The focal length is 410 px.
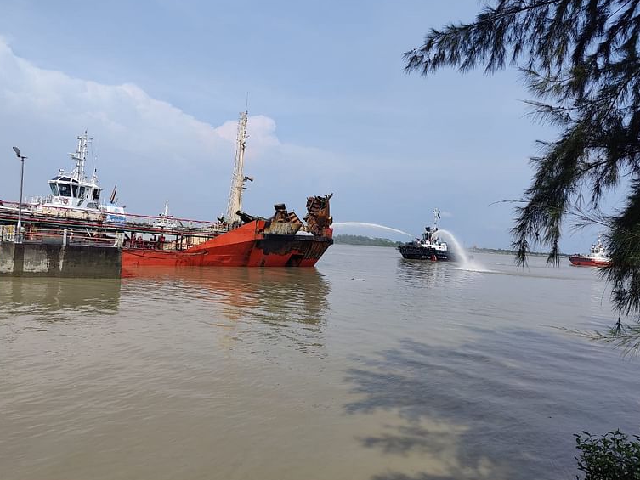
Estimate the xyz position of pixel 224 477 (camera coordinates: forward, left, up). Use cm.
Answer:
(372, 87, -216)

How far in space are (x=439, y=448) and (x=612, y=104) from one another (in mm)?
3699

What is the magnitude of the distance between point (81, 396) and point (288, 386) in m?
2.78

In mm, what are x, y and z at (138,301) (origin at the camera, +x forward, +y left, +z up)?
(13208, 5855, -1976)

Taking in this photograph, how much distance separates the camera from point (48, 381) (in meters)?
5.78

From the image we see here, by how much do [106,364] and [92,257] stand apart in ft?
42.9

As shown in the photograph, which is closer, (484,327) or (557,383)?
(557,383)

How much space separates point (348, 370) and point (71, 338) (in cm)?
554

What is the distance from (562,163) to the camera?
129 inches

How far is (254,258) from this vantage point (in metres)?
28.1

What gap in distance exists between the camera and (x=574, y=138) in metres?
3.23

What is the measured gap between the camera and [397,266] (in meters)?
49.6

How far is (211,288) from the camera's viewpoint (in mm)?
17414

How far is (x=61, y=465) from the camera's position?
12.2 ft

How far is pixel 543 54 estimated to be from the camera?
3.60 m

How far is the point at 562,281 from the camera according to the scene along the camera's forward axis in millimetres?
35843

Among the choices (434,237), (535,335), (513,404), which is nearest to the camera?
(513,404)

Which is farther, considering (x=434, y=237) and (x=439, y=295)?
(x=434, y=237)

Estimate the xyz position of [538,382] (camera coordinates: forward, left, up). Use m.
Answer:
(7.21, -3.83, -2.51)

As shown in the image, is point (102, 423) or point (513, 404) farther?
point (513, 404)

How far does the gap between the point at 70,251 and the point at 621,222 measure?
63.7 feet

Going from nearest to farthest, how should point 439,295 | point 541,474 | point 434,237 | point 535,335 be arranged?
1. point 541,474
2. point 535,335
3. point 439,295
4. point 434,237

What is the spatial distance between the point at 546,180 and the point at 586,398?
499 cm
